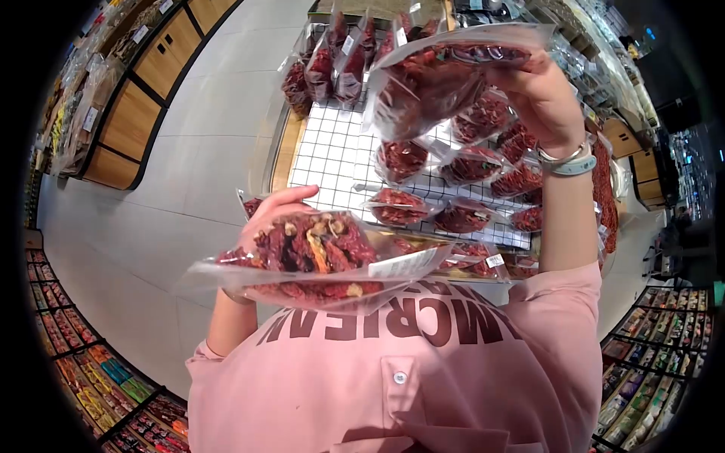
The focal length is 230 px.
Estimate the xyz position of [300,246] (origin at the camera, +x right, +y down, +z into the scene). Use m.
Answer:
(-0.045, 0.013, 0.132)

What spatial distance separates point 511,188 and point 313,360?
556 mm

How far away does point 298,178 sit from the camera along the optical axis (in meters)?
0.57

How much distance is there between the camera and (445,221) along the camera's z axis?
520 millimetres

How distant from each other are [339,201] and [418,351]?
465 mm

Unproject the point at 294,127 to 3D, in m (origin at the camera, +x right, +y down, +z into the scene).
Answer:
(-0.265, -0.311, 0.668)

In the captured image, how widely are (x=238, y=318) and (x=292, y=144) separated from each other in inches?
22.44

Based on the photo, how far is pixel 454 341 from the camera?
7.69 inches

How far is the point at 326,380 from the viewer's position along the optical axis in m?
0.15

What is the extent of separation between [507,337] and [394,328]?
117mm

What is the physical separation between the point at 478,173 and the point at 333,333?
38.9cm

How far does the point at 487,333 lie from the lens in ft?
0.65

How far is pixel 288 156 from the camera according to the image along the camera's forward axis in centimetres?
66.4

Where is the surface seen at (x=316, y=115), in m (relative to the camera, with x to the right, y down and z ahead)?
(-0.172, -0.309, 0.593)

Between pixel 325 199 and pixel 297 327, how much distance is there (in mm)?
418

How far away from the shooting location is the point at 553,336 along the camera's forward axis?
0.587ft

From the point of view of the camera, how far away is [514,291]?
0.29 meters

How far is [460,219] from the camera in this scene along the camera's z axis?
17.87 inches
